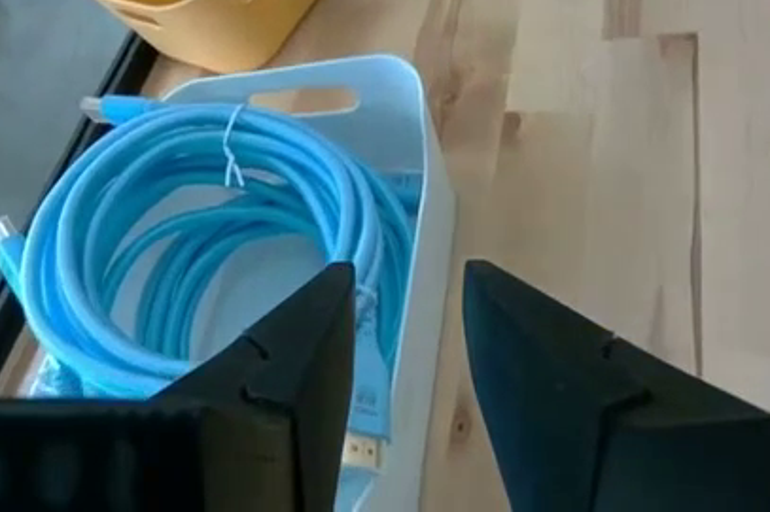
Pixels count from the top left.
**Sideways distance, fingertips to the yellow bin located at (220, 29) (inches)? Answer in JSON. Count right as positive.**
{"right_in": -3.5}

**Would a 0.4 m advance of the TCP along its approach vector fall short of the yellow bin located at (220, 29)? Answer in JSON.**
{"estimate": false}

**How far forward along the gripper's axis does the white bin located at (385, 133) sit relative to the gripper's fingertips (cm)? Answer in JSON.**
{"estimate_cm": 18.7}

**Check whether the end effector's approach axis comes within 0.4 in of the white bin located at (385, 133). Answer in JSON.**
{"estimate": false}

